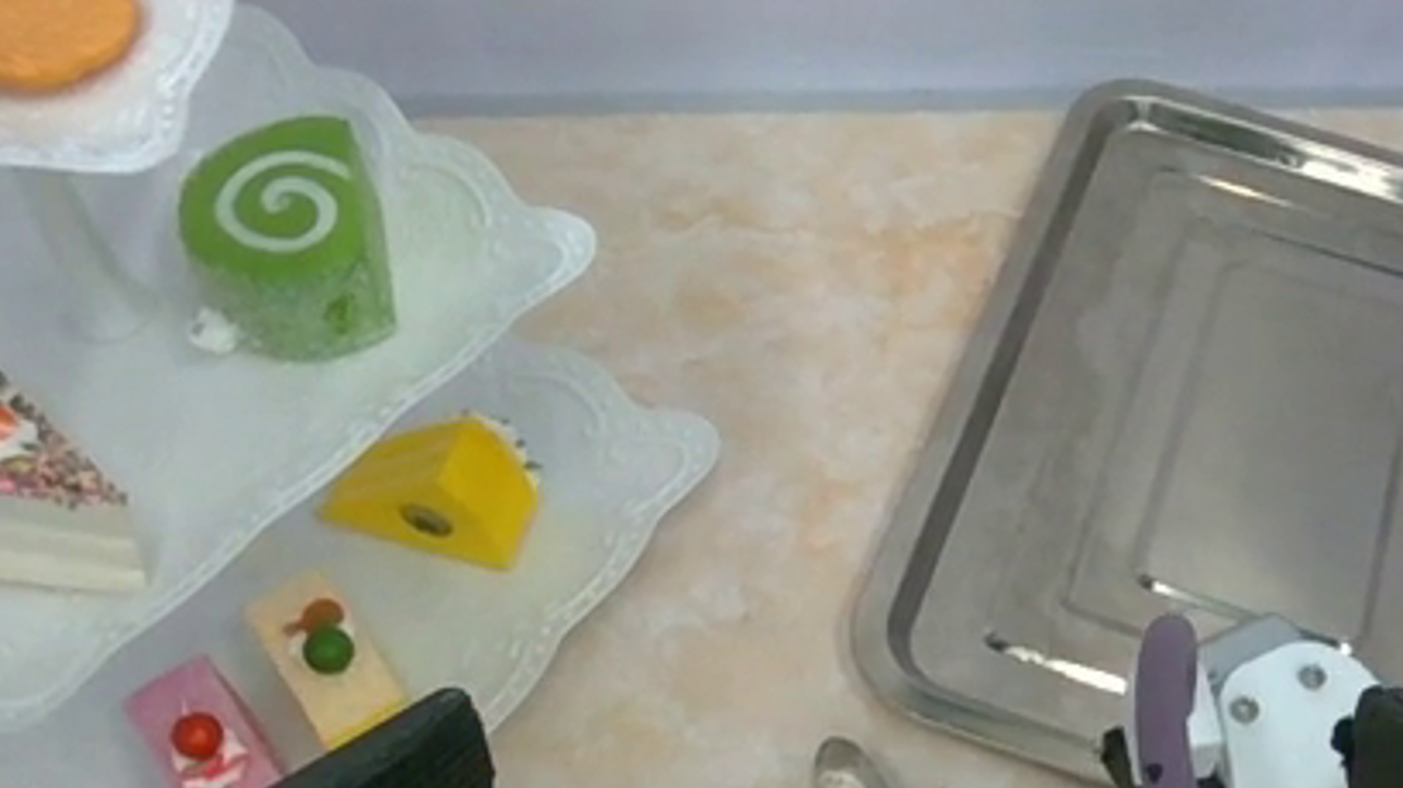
Work out how far the pink slice @ x=201, y=734 is from the stand @ x=514, y=270. Answer: 161 millimeters
the green swirl roll, width Answer: 48 millimeters
Figure out whether the green swirl roll or the yellow wedge is nearer the camera. Answer: The green swirl roll
Find the distance between the pink slice and the camera. Answer: 425 millimeters
Camera-to-stand range? Answer: 413 millimeters
